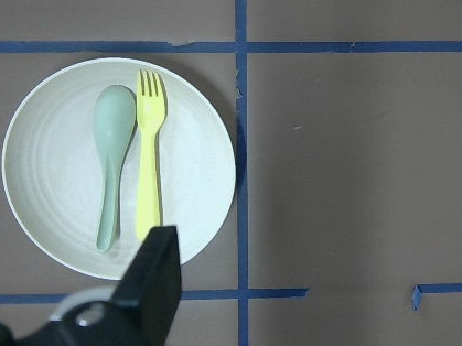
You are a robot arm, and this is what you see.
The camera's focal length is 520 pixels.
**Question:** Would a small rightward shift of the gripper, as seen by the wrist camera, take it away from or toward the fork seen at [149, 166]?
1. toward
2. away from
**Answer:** 2

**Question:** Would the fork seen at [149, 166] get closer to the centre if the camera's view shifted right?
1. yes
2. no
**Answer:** 2

